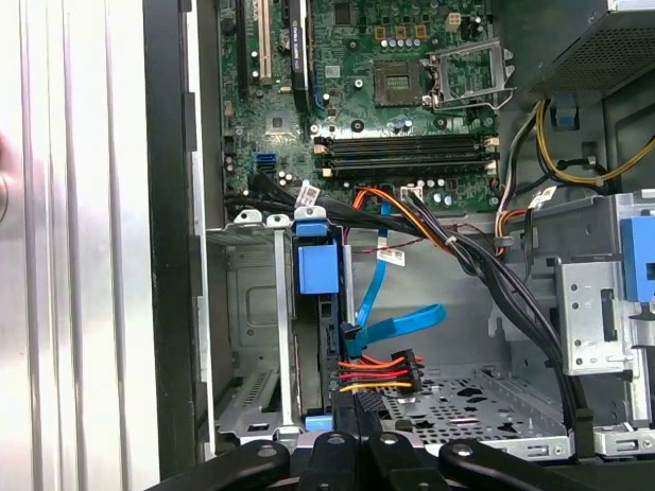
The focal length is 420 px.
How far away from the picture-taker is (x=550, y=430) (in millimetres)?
245

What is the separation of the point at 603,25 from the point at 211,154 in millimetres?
281

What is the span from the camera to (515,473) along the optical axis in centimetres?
9.7

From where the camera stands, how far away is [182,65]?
0.22 metres

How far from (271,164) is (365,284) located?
0.447 feet

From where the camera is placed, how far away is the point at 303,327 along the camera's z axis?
0.23 m

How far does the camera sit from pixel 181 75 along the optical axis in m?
0.22

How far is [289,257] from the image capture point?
237 millimetres

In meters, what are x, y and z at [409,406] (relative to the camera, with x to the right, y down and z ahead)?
(0.061, 0.121, 0.313)

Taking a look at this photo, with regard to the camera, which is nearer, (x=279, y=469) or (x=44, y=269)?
(x=279, y=469)

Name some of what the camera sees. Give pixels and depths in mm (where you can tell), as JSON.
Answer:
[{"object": "disk", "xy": [321, 351], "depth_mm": 235}, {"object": "cables", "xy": [379, 374]}]

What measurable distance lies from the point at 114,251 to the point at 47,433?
17.6 cm

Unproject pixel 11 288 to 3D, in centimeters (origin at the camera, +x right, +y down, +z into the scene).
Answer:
(-29.2, 4.0, 38.5)

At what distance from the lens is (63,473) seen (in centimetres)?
37.8

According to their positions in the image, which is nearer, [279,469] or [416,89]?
[279,469]

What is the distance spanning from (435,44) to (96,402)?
451 millimetres

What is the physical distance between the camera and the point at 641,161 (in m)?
0.33

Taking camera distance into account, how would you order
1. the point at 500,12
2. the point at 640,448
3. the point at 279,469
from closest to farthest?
1. the point at 279,469
2. the point at 640,448
3. the point at 500,12
